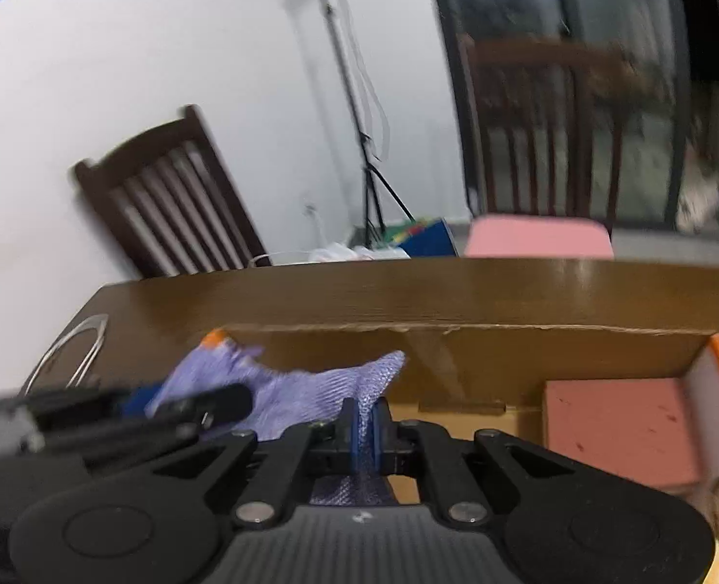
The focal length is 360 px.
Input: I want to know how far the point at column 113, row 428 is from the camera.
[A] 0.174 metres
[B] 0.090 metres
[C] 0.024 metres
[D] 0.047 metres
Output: [B]
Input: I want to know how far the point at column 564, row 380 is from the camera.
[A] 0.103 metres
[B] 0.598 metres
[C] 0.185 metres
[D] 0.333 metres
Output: [C]
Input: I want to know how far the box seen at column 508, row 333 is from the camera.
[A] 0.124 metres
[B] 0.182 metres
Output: [B]
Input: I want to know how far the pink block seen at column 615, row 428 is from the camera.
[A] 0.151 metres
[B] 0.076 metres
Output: [A]
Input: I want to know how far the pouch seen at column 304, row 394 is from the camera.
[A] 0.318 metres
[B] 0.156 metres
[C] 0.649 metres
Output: [B]
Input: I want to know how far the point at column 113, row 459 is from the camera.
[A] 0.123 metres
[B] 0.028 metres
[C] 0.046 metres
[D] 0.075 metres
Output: [D]
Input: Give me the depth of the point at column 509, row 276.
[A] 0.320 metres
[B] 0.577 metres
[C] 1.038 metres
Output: [A]
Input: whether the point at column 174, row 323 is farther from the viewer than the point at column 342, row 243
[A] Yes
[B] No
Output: [B]
